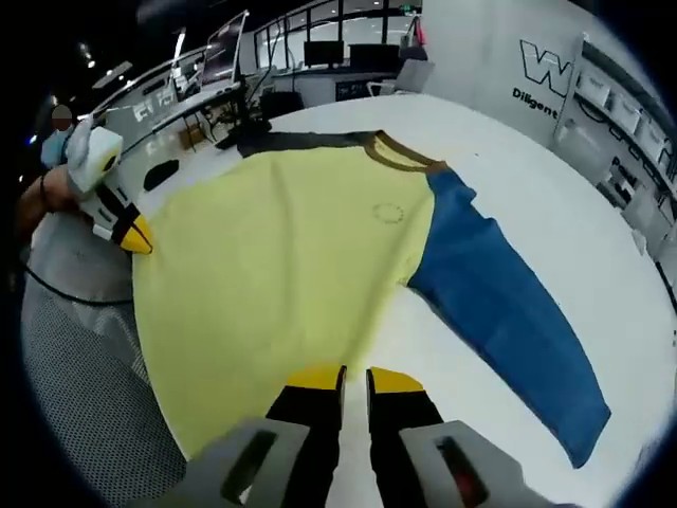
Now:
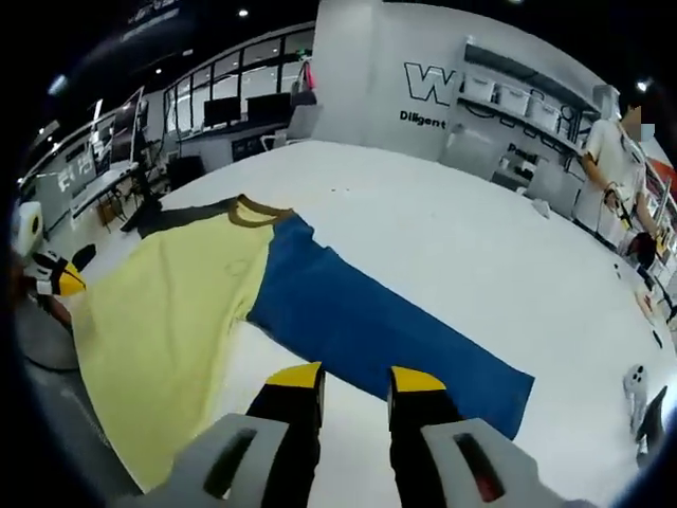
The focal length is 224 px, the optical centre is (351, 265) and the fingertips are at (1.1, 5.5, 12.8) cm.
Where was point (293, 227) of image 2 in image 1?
[453, 183]
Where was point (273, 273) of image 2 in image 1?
[438, 234]
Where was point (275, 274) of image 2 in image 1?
[440, 236]
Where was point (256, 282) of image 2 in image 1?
[421, 240]
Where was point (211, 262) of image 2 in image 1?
[351, 199]
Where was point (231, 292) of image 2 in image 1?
[386, 244]
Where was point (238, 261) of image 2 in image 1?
[387, 205]
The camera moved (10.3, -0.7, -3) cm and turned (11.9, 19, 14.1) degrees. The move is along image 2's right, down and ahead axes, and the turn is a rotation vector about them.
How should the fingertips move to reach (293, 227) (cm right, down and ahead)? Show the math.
In image 1: (453, 183)
Lens distortion: too large to triangulate
Depth by eye ~ 34.0 cm
Right of the camera ~ -9.1 cm
Down from the camera ~ -6.0 cm
Offset = (right, down, depth) - fingertips = (-9.1, -6.0, 34.0) - (1.1, 5.5, 12.8) = (-10.2, -11.5, 21.2) cm
Between the fingers? no
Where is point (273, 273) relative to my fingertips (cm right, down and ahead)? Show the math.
In image 1: (438, 234)
Lens distortion: too large to triangulate
Depth by eye ~ 26.1 cm
Right of the camera ~ -9.5 cm
Down from the camera ~ 1.0 cm
Offset = (right, down, depth) - fingertips = (-9.5, 1.0, 26.1) - (1.1, 5.5, 12.8) = (-10.6, -4.5, 13.3) cm
Between the fingers? no
